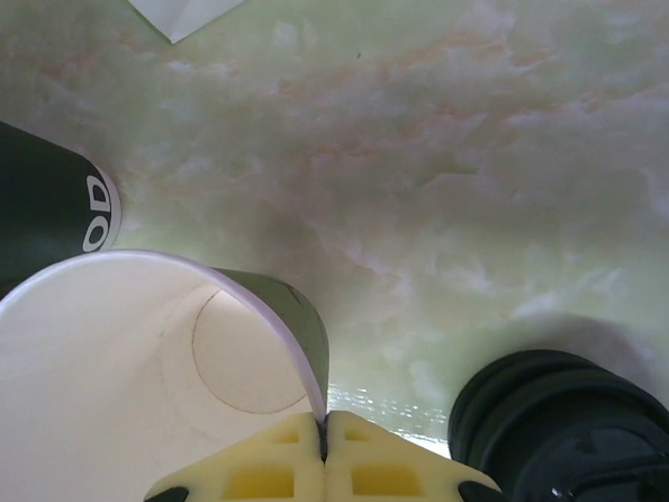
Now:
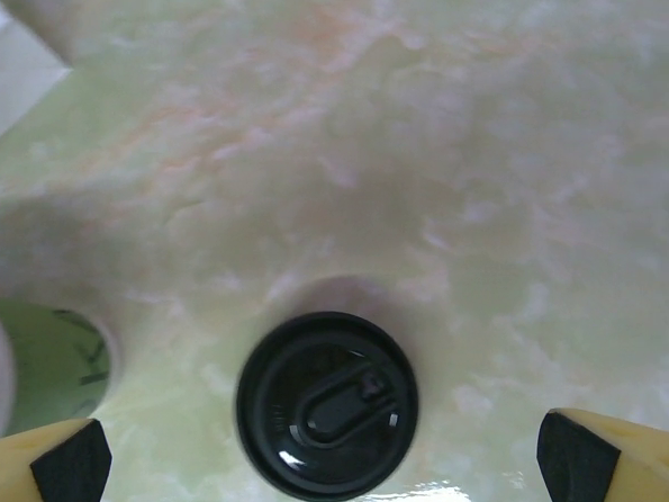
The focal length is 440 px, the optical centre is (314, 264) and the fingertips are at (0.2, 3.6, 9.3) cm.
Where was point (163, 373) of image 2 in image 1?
[364, 350]
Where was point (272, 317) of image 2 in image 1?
[513, 339]
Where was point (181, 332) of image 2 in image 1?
[400, 315]
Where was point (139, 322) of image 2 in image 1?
[352, 286]
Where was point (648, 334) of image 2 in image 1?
out of view
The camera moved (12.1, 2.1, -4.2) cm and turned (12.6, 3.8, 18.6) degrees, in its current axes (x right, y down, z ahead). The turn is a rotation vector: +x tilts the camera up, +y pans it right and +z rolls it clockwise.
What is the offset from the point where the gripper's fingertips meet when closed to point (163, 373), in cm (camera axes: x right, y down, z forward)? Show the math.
In image 1: (364, 350)
Lens distortion: small
Corrected for the turn = (364, 350) rotated by (-12.6, -3.8, -18.6) degrees = (380, 436)
Shift in x = 380 - 163 = 217 px
Pixels from centre = 380 - 314 = 66 px
Depth = (focal length * move right - pixels from centre * move ahead) / shift = (440 * 12.1 - 66 * (-4.2)) / 217 = (5324 - (-277.2)) / 217 = 5601.2 / 217 = 25.8 cm
Right of the camera = (x - centre x) * depth / focal length = (163 - 314) * 25.8 / 440 = -8.9 cm
Down from the camera = (y - centre y) * depth / focal length = (373 - 264) * 25.8 / 440 = 6.4 cm
Offset = (right, down, depth) - fingertips = (-8.9, 6.4, 25.8) - (0.2, 3.6, 9.3) = (-9.1, 2.8, 16.5) cm
Would closing now pinch that exact spot? no
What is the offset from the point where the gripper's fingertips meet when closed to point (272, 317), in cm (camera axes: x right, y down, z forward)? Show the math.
In image 1: (513, 339)
Lens distortion: small
Corrected for the turn = (513, 339) rotated by (-12.6, -3.8, -18.6) degrees = (517, 372)
Shift in x = 517 - 272 = 245 px
Pixels from centre = 517 - 314 = 203 px
Depth = (focal length * move right - pixels from centre * move ahead) / shift = (440 * 12.1 - 203 * (-4.2)) / 245 = (5324 - (-852.6)) / 245 = 6176.6 / 245 = 25.2 cm
Right of the camera = (x - centre x) * depth / focal length = (272 - 314) * 25.2 / 440 = -2.4 cm
Down from the camera = (y - centre y) * depth / focal length = (317 - 264) * 25.2 / 440 = 3.0 cm
Offset = (right, down, depth) - fingertips = (-2.4, 3.0, 25.2) - (0.2, 3.6, 9.3) = (-2.6, -0.6, 15.9) cm
Would closing now pinch that exact spot? no
